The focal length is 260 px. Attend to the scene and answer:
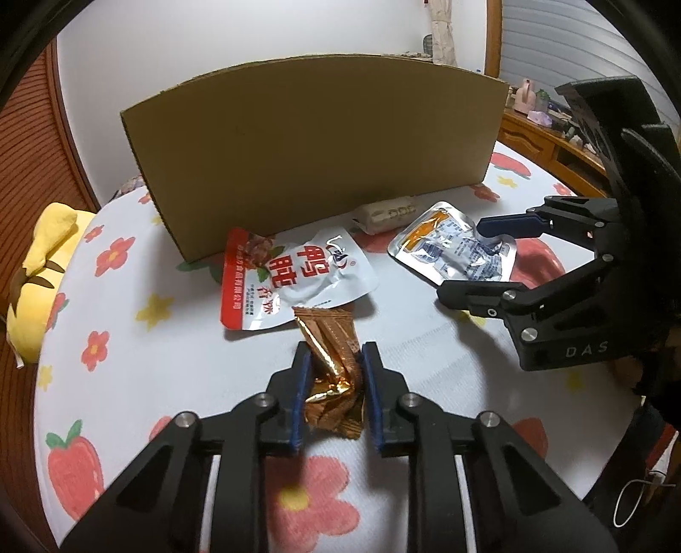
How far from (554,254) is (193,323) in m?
0.294

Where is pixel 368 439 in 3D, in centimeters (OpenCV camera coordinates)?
(1.3, 7.0, 10.1)

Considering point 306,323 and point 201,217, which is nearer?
point 306,323

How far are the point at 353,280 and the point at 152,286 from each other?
148 mm

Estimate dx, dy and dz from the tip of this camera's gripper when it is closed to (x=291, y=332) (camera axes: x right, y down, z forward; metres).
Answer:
(-0.026, -0.008, 0.008)

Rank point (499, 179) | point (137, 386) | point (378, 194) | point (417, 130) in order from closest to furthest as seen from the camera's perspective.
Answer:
point (137, 386) < point (417, 130) < point (378, 194) < point (499, 179)

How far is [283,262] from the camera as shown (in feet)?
0.494

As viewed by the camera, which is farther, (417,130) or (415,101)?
(417,130)

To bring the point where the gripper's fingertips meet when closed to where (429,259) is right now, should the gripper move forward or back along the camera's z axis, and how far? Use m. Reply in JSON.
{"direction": "forward", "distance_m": 0.036}

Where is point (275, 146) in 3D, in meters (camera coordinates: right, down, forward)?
(-0.038, -0.081, 0.138)

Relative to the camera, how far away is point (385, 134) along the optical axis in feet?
0.524

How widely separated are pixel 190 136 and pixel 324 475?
18.0cm

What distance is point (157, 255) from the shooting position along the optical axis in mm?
181

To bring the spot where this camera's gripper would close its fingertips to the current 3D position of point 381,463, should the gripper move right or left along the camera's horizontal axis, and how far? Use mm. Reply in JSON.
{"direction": "right", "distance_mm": 19}

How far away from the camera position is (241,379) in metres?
0.120

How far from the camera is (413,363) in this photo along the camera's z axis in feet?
0.411

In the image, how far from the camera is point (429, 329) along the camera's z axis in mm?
137

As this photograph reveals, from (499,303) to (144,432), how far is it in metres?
0.198

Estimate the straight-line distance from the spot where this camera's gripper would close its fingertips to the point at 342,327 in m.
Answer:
0.016

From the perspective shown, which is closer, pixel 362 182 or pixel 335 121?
pixel 335 121

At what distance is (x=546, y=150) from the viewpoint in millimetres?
827

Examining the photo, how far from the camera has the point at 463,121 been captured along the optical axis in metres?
0.172

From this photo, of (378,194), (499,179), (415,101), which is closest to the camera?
(415,101)

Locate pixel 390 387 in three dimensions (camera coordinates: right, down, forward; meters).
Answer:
(0.018, 0.038, 0.088)

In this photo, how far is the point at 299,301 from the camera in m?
0.146

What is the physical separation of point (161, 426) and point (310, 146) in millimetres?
184

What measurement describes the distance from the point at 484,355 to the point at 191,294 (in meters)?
0.184
